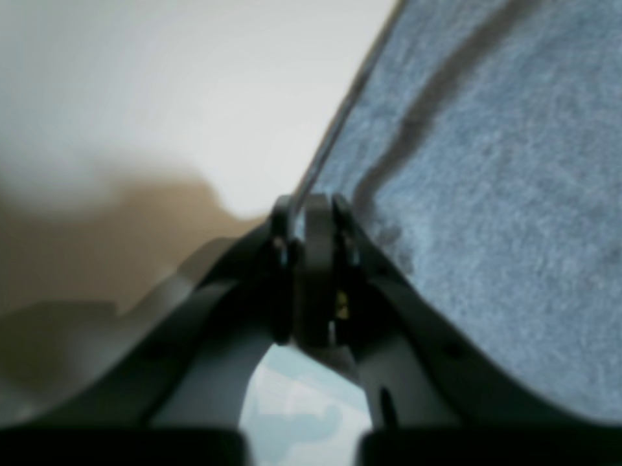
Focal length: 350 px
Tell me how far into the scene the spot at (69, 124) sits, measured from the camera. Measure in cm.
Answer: 16.7
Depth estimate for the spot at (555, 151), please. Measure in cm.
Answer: 18.5
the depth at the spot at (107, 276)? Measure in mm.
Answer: 162
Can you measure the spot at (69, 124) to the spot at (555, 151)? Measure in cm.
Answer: 24.4
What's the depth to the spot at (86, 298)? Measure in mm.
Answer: 160
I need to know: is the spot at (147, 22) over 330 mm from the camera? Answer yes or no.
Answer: No
